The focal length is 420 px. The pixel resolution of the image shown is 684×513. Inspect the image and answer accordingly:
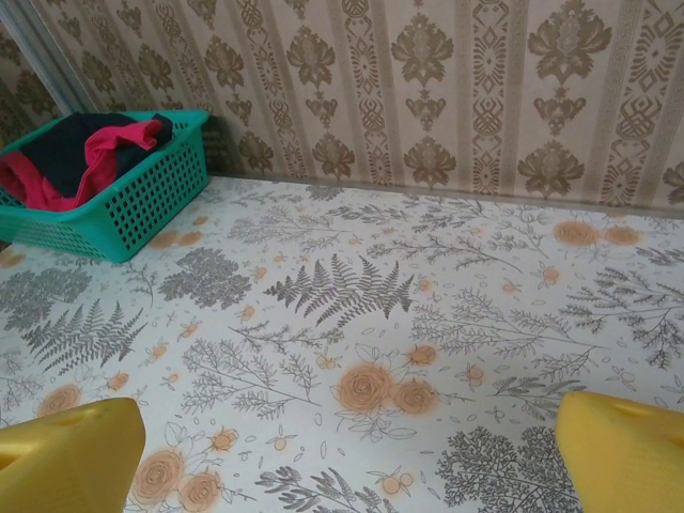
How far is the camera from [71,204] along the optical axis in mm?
524

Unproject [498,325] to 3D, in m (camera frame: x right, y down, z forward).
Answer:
(0.132, 0.060, 0.359)

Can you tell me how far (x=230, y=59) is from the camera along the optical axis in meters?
0.562

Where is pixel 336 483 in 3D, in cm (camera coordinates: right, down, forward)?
(-0.6, 15.8, 28.8)

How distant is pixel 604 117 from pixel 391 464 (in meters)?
0.383

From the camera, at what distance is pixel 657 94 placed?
0.381 m

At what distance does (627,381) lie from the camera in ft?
0.987

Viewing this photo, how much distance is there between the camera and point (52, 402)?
391 mm

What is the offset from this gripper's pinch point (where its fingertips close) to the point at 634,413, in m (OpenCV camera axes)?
(0.054, -0.006, -0.015)

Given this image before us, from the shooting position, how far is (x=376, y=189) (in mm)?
559

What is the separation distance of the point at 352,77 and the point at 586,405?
19.20 inches

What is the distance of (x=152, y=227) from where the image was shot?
0.558 meters

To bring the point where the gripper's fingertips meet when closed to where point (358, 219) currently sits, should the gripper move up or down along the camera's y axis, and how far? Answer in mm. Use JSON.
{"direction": "up", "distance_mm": 80}

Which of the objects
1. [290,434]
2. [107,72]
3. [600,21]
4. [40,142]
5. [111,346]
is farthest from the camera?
[107,72]

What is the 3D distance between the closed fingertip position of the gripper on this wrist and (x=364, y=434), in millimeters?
238

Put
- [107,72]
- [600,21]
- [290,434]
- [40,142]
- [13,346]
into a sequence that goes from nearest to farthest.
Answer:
[290,434] < [600,21] < [13,346] < [40,142] < [107,72]

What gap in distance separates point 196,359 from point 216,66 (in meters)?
0.411

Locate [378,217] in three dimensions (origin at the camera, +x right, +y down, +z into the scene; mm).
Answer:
(41, -47, 505)

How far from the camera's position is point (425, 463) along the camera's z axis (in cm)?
28.6

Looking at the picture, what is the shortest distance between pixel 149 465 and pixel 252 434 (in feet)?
0.278

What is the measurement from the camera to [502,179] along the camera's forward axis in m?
0.503

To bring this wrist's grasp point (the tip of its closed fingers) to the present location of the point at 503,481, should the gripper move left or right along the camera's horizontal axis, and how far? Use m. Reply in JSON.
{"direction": "right", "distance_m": 0.102}

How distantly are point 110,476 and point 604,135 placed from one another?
0.491 metres

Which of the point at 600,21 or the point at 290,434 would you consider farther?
the point at 600,21

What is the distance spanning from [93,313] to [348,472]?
0.356 meters

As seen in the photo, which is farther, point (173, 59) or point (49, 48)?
point (49, 48)
